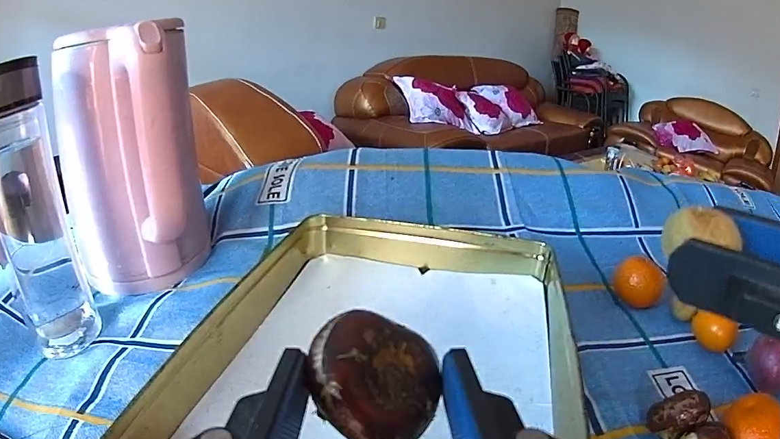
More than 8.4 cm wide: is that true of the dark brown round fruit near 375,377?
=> No
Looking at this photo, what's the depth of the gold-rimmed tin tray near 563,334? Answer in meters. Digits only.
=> 0.220
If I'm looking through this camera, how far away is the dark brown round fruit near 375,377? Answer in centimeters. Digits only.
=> 10.8
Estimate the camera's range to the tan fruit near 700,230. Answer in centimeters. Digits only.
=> 9.2
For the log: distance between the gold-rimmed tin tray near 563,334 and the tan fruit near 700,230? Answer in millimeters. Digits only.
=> 139
